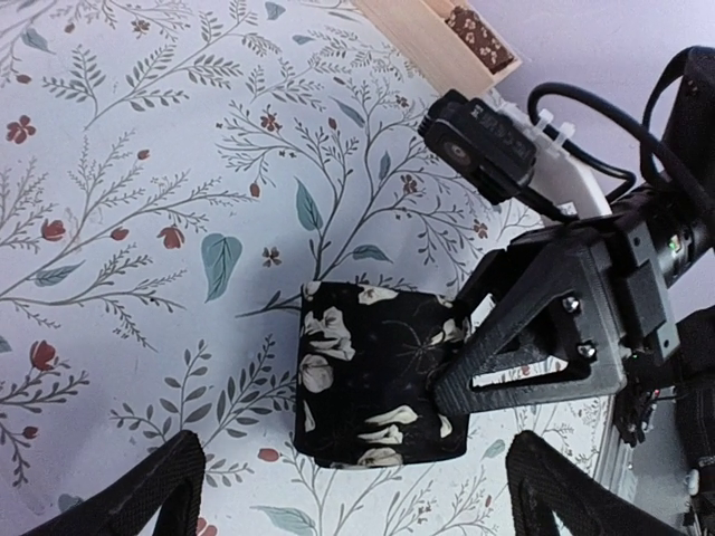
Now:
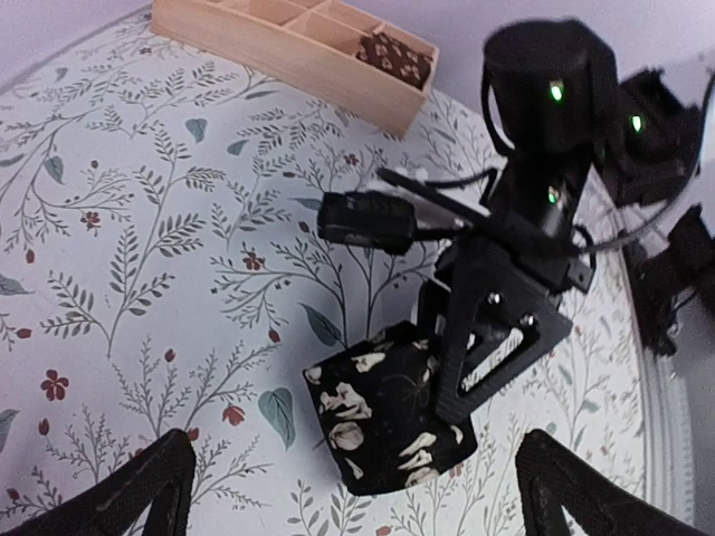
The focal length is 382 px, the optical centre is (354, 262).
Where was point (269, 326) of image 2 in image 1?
[255, 180]
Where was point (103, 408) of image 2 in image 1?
[50, 167]
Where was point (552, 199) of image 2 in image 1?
moved
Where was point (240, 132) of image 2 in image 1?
[311, 31]
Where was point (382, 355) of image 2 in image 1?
moved
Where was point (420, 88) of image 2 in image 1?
[492, 72]
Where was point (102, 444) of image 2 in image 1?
[26, 199]
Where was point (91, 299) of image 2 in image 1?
[101, 79]
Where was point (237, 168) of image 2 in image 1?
[294, 52]
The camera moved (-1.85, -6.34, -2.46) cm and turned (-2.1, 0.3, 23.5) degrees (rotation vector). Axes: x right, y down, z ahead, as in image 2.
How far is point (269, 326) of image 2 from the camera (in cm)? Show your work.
In image 1: (255, 180)
Lens distortion: small
With the camera's turn undone = (255, 180) rotated by (2.1, -0.3, -23.5) degrees = (225, 213)
Parallax in y = 213 - 326 = -113 px
Pixels from centre = 213 - 262 = -49 px
Depth = (focal length * move down - pixels from centre * move ahead) / parallax = (382 * (-6.34) - (-49) * (-2.46)) / (-113) = (-2421.88 - 120.54) / (-113) = -2542.42 / (-113) = 22.5 cm
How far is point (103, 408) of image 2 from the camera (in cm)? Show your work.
In image 1: (50, 167)
Lens distortion: too large to triangulate
Depth by eye: about 15.7 cm
